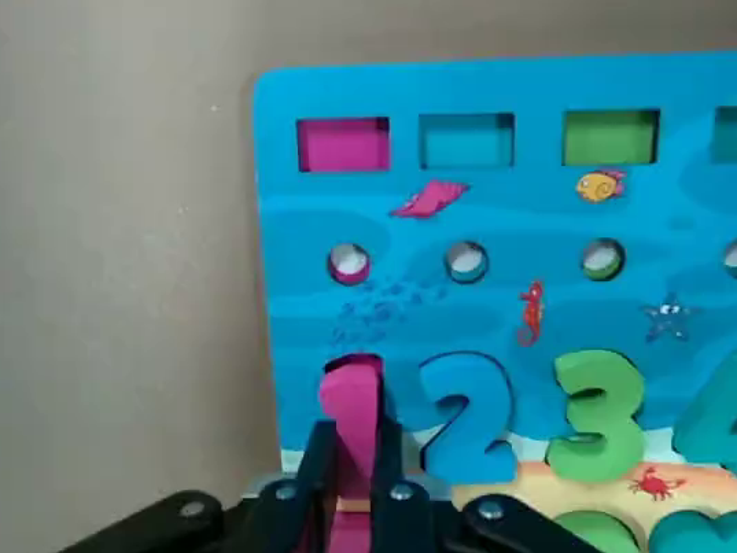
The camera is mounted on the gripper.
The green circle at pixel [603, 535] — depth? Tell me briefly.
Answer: The green circle at pixel [603, 535] is at a depth of 15.7 cm.
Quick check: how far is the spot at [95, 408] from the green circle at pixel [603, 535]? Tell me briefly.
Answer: Between the spot at [95, 408] and the green circle at pixel [603, 535], the distance is 16.3 cm.
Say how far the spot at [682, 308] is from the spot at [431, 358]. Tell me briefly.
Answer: The 3D distance between the spot at [682, 308] and the spot at [431, 358] comes to 7.0 cm.
